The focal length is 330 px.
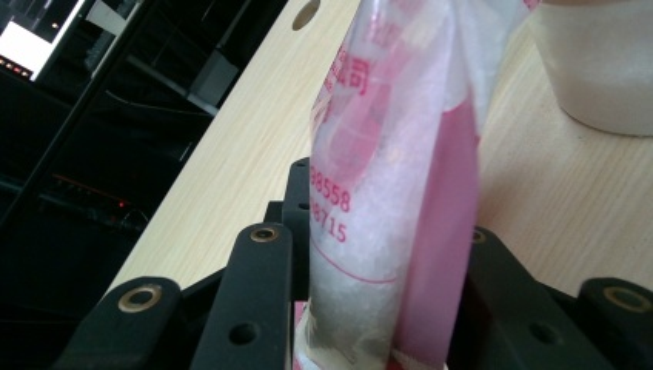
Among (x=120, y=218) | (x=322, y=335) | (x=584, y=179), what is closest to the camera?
(x=322, y=335)

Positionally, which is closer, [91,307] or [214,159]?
[214,159]

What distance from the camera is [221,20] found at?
1.122 metres

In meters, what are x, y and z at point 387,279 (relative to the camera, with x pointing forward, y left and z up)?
(0.062, -0.012, -0.018)

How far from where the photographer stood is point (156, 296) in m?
0.061

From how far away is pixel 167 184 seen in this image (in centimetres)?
167.9

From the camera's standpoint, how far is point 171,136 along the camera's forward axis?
6.297 ft

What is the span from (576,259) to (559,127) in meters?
0.065

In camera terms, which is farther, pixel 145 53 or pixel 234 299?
pixel 145 53

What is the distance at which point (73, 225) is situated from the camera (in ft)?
4.103

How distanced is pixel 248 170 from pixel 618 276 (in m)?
0.298

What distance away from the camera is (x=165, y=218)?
0.447 metres

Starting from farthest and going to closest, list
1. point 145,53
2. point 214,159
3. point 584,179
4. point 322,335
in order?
point 145,53, point 214,159, point 584,179, point 322,335

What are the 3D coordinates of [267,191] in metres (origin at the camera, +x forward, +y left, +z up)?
(0.308, 0.053, -0.007)

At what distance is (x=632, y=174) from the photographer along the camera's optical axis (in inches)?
5.28

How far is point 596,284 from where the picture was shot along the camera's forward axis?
63 mm

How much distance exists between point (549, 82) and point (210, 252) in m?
0.304

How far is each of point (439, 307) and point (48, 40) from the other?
1.644 m

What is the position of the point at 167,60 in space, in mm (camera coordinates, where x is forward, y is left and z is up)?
(1433, 683, 534)

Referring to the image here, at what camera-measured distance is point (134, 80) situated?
5.011ft

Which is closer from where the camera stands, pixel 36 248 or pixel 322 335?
pixel 322 335

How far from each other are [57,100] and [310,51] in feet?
4.696

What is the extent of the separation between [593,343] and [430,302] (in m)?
0.029
